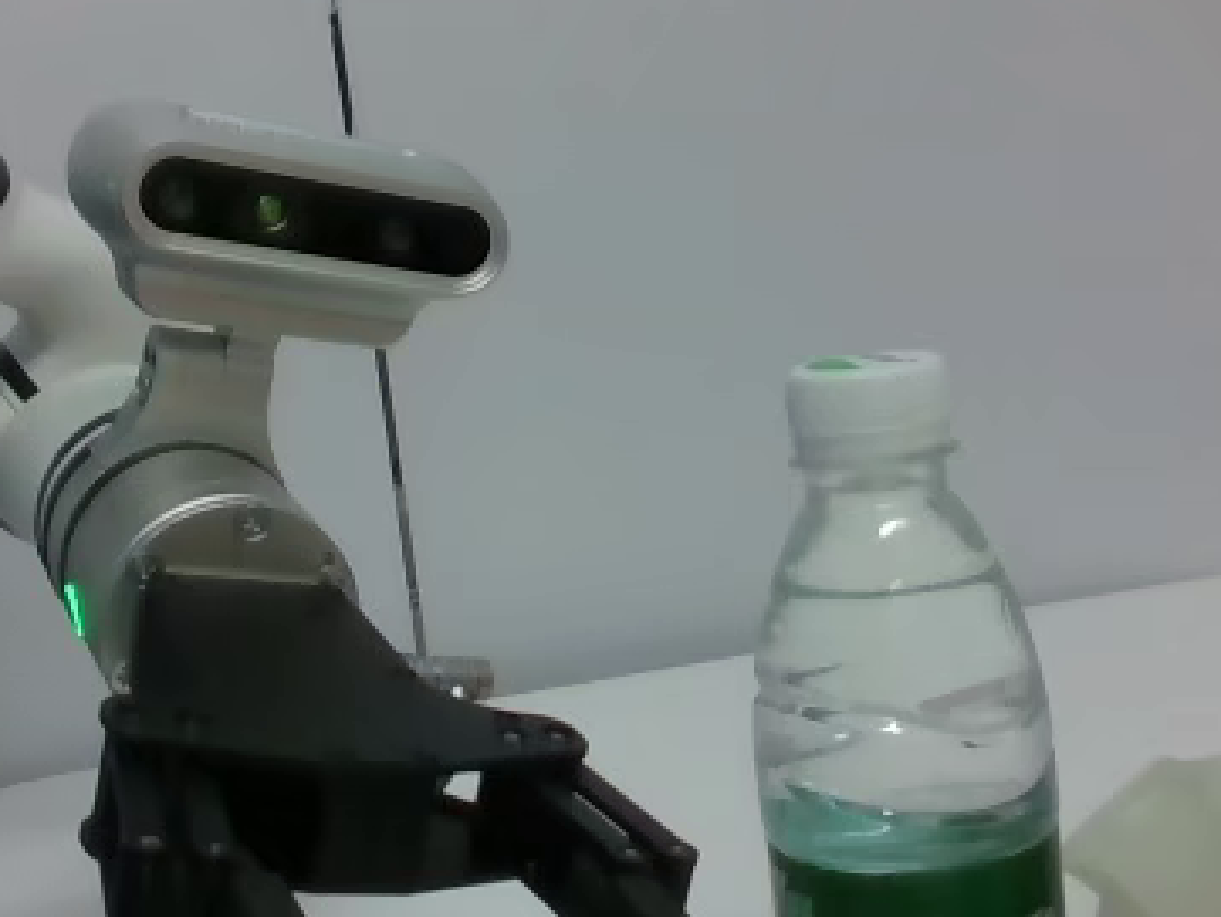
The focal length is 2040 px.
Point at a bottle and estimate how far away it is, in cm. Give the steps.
Location: (925, 834)
Edges: (763, 815), (1056, 789)
Size in the image = √((1056 - 763)² + (815 - 789)²) = 294 px
Actual size ≈ 5.8 cm
Distance from the camera = focal length × actual size / size in the image = 2040 × 5.8 / 294 = 40.2 cm
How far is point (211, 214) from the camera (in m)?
0.401
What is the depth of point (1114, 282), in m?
0.900
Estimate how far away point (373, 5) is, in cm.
83.7
